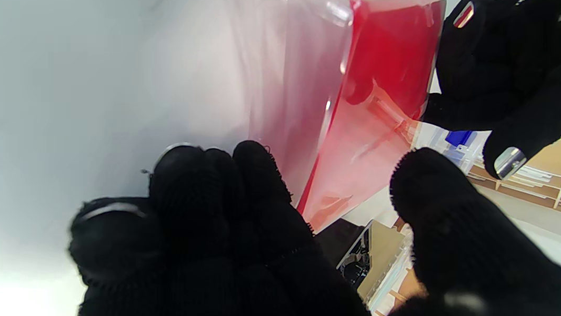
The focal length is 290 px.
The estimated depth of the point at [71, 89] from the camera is 3.1 inches.
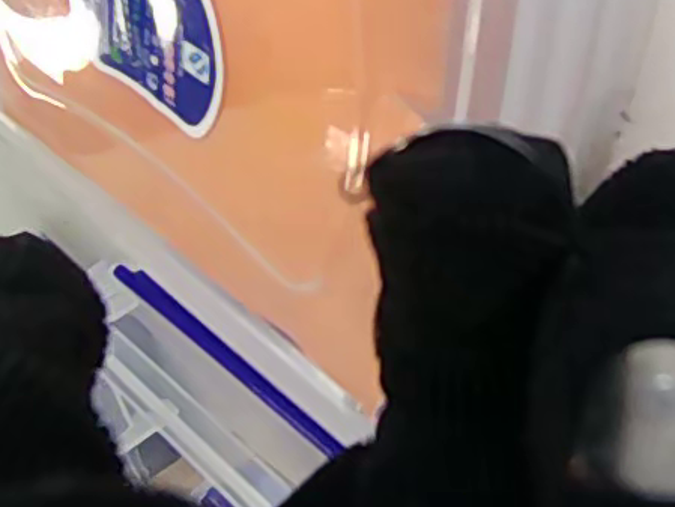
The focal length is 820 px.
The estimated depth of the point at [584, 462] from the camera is 2.4 inches.
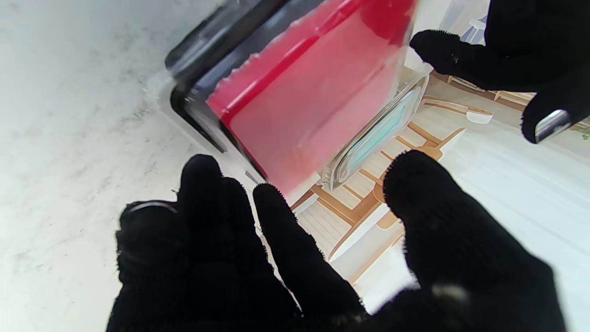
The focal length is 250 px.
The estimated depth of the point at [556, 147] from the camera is 19.3 inches.
